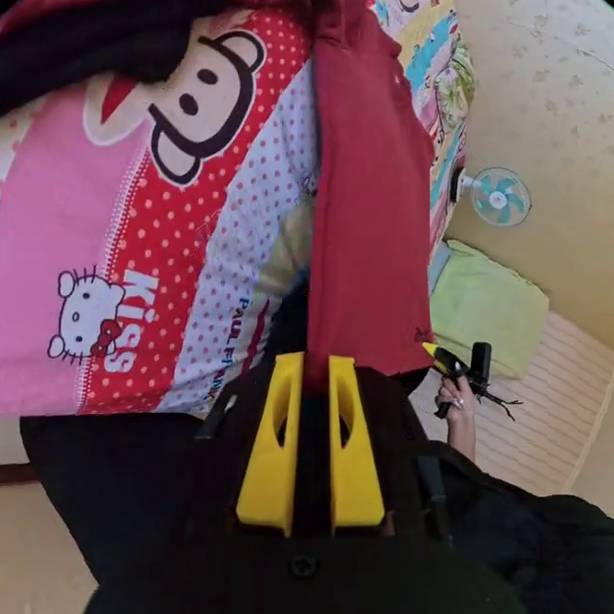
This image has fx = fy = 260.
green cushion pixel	(487, 308)
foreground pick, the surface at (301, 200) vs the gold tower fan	gold tower fan not visible
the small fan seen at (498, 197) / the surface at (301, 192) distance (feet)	6
